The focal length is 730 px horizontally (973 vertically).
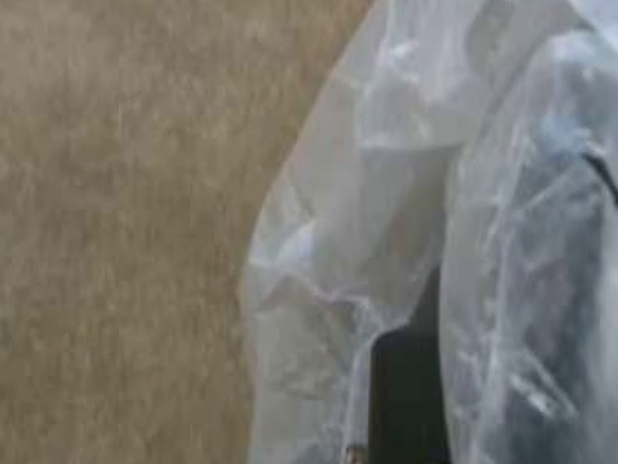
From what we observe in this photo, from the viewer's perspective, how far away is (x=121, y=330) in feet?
1.380

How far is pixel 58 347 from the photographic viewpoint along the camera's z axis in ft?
1.346

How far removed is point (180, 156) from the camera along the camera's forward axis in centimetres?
47.0

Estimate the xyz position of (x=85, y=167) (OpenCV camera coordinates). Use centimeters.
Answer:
(-13.0, -2.7, 45.5)

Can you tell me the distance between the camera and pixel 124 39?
0.494 meters

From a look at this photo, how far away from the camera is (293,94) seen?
19.90 inches

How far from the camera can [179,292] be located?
0.436 m

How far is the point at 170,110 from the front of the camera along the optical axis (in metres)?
0.481

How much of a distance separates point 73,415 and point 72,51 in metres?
0.179

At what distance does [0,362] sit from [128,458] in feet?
0.251

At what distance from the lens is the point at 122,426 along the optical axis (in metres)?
0.401

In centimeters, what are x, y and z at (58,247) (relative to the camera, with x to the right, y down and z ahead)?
(-13.9, 0.8, 43.2)

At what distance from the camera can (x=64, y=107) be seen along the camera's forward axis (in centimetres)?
46.6

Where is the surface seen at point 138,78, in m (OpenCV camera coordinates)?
(-0.105, -0.072, 0.486)
